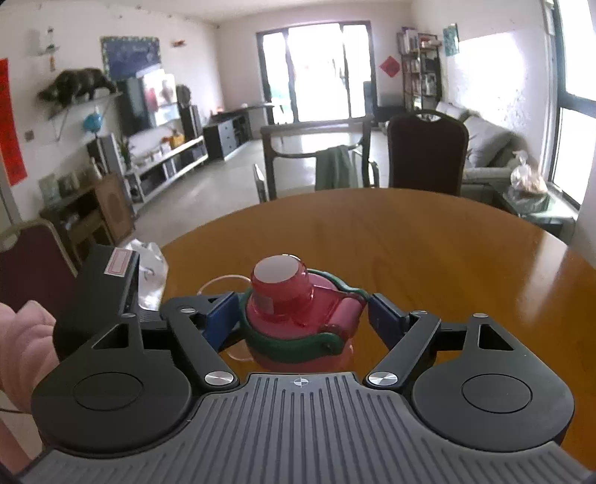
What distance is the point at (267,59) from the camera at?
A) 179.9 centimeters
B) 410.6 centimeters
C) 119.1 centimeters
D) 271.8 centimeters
B
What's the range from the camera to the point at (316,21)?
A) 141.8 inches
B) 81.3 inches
A
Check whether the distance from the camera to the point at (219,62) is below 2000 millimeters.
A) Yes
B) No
B
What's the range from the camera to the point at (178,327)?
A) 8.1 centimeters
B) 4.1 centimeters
A
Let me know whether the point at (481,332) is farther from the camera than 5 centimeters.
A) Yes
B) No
A
